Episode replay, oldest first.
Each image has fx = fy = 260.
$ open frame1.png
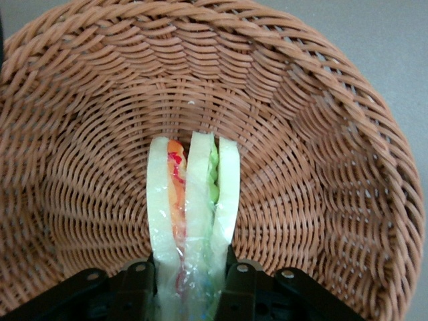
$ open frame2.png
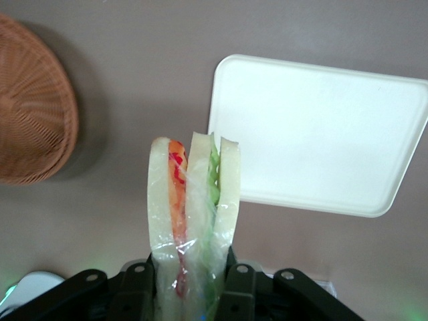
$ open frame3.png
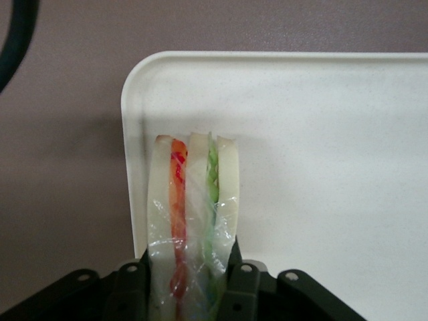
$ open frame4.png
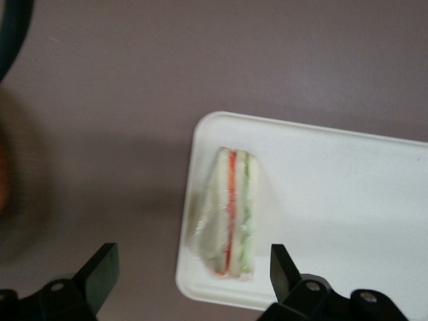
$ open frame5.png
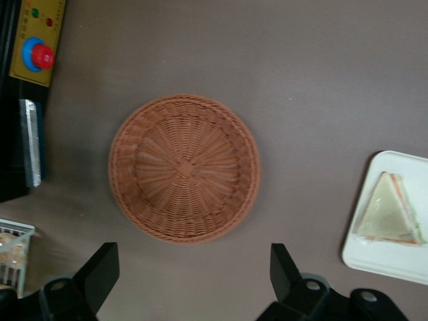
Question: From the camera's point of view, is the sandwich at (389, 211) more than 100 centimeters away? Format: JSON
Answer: {"estimate": false}

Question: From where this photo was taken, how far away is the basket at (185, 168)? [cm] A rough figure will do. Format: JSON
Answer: {"estimate_cm": 54}

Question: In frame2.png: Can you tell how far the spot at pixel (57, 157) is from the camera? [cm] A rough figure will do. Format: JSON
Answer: {"estimate_cm": 46}

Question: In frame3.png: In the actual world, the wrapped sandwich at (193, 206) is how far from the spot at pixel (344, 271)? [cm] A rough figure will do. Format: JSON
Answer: {"estimate_cm": 16}

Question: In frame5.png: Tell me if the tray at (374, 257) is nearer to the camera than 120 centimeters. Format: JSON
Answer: {"estimate": true}

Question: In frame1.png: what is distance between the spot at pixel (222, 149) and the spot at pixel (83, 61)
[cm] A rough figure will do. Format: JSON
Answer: {"estimate_cm": 10}

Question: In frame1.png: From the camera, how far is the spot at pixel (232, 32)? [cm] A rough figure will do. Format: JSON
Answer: {"estimate_cm": 13}

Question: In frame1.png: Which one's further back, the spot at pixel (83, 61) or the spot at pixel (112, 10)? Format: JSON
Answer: {"estimate": "spot at pixel (83, 61)"}

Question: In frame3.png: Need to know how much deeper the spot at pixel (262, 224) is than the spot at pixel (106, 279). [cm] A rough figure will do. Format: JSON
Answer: {"estimate_cm": 8}

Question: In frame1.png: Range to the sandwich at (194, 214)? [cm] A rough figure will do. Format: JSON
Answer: {"estimate_cm": 14}

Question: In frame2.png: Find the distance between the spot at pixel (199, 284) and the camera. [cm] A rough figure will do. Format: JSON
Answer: {"estimate_cm": 12}

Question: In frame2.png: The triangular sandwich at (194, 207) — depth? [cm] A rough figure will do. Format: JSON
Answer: {"estimate_cm": 12}

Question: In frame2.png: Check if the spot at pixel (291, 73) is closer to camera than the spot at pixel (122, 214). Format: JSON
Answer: {"estimate": true}

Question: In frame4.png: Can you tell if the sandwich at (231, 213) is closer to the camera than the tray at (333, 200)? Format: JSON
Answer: {"estimate": true}

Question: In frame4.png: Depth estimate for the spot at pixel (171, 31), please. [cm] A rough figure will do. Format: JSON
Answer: {"estimate_cm": 31}

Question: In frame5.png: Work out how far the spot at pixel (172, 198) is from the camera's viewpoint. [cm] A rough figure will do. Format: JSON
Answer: {"estimate_cm": 55}

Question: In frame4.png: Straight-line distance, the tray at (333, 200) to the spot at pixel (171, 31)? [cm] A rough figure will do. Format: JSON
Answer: {"estimate_cm": 30}

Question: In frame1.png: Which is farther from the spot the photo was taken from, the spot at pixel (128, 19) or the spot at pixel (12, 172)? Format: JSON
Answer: {"estimate": "spot at pixel (12, 172)"}

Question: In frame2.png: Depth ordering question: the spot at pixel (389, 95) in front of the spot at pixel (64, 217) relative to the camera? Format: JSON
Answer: {"estimate": true}

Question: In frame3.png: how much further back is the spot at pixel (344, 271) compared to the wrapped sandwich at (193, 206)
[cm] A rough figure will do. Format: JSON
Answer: {"estimate_cm": 8}

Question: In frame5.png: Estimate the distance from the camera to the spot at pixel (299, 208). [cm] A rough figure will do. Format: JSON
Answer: {"estimate_cm": 56}

